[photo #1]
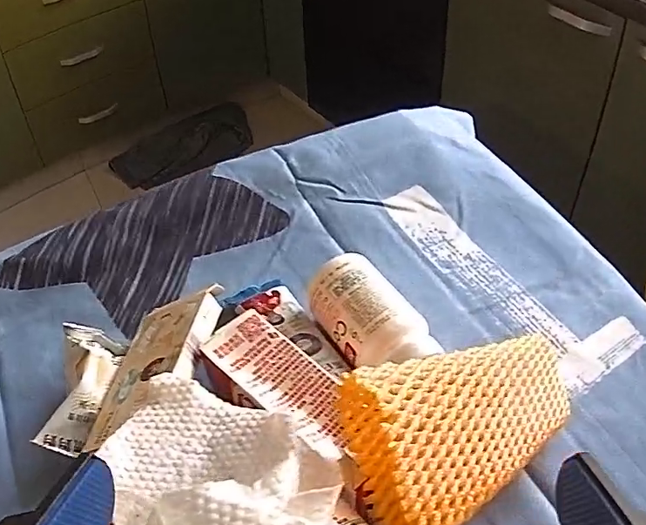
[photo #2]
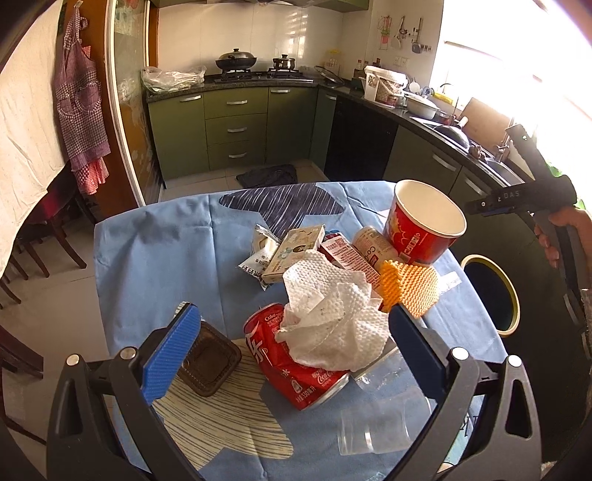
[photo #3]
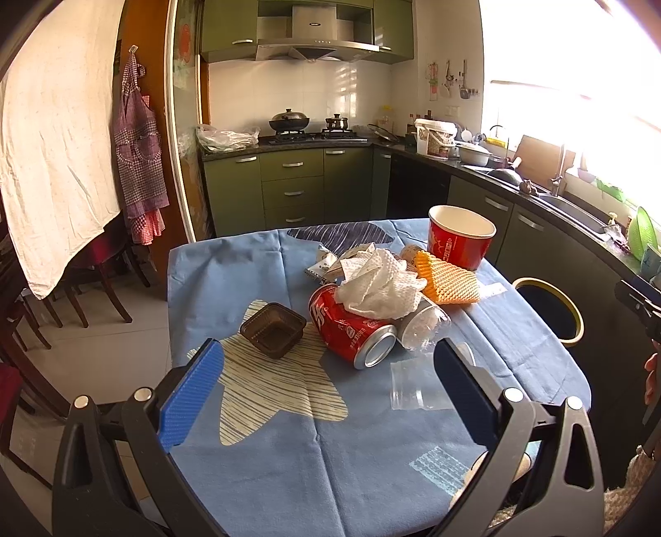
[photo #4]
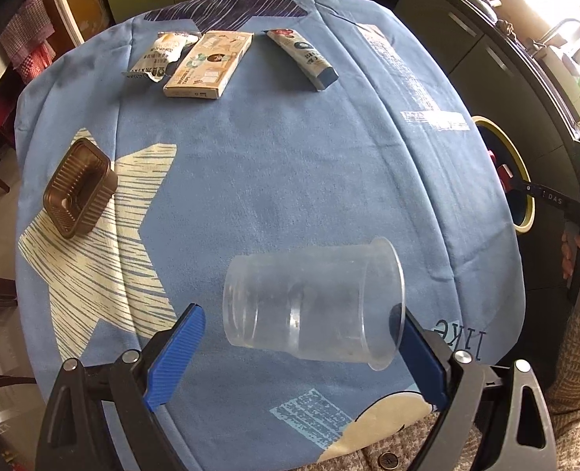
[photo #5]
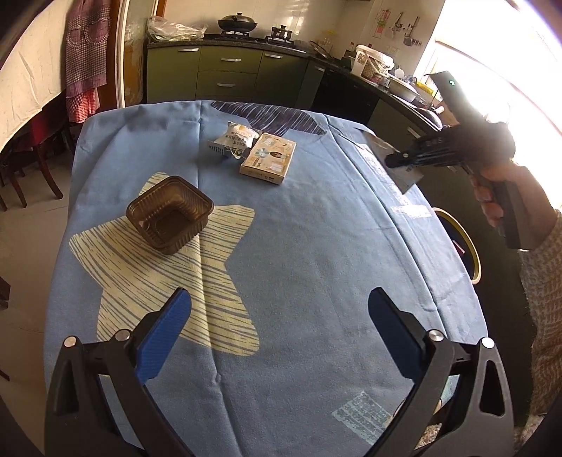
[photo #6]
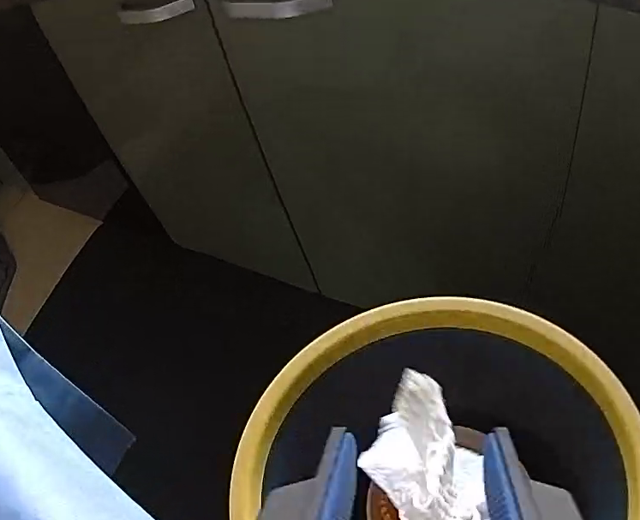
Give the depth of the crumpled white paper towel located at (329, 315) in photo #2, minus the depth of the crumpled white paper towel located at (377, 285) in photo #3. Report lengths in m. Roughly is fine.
-0.12

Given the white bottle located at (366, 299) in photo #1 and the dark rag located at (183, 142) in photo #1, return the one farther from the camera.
dark rag

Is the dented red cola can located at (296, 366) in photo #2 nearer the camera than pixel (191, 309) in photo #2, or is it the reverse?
pixel (191, 309) in photo #2

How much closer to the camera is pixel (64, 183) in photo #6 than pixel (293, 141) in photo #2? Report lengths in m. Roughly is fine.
0.51

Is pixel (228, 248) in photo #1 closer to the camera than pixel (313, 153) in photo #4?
no

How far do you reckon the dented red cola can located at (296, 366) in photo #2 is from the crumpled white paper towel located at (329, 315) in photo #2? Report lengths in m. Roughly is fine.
0.06

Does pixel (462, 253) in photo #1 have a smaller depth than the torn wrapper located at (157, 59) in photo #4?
no

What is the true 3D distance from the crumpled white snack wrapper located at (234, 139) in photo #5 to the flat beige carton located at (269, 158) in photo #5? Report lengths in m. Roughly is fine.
0.06

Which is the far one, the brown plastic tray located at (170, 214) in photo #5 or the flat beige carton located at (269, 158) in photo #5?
flat beige carton

